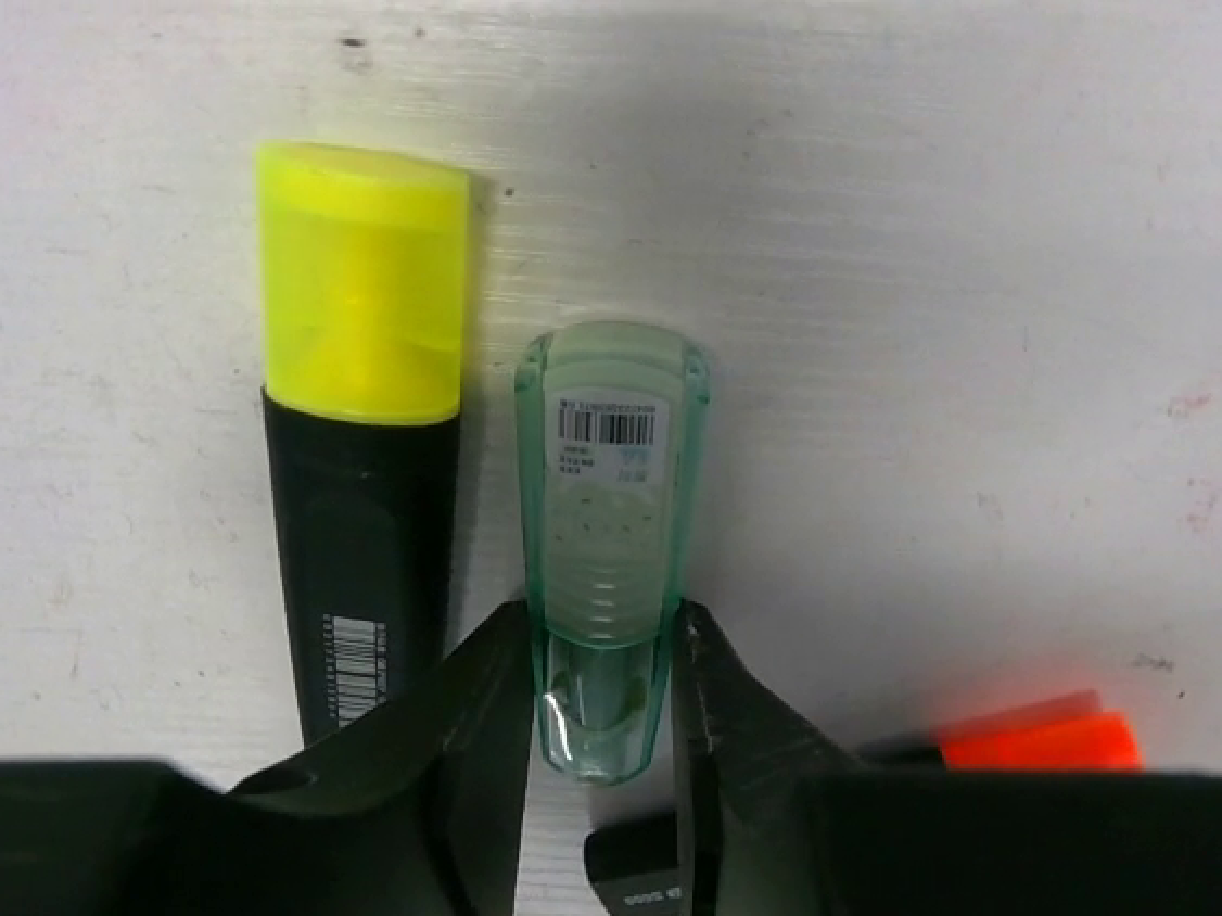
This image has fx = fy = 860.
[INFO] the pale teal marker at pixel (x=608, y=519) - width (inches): 1
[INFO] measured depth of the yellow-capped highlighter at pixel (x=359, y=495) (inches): 5
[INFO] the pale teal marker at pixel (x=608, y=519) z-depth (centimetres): 13
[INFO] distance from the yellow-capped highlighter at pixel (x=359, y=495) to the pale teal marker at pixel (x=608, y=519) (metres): 0.04
